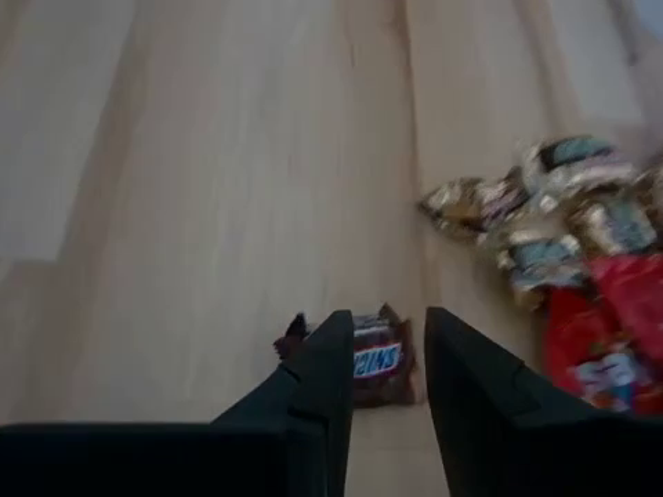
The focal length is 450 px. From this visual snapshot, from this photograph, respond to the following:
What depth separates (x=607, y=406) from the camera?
150mm

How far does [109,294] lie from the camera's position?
158 mm

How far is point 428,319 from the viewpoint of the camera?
0.10m

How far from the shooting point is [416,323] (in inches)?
6.71

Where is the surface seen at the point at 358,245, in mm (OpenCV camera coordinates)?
(11, -1, 181)

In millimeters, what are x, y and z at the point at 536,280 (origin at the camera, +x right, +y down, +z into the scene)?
(76, 12, 165)

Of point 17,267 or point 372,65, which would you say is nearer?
point 17,267

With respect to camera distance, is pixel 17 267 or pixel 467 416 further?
pixel 17 267

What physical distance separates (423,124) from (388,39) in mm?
58

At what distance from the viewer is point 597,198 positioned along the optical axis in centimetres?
19.7

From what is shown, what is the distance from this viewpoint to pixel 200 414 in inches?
5.73

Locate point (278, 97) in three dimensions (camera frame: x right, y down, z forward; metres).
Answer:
(-0.025, -0.070, 0.208)

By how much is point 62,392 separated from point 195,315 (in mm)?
47

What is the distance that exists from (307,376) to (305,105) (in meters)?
0.16

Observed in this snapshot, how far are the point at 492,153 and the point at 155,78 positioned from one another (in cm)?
16.0

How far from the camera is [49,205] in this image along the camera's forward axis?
169 mm

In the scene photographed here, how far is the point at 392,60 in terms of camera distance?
0.758ft

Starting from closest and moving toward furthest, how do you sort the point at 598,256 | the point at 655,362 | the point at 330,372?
the point at 330,372
the point at 655,362
the point at 598,256

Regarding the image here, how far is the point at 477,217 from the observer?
17.7cm

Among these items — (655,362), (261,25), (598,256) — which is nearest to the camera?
(655,362)

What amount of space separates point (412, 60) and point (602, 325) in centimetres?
15.7

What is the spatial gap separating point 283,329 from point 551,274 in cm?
10.2

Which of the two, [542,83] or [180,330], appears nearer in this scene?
[180,330]
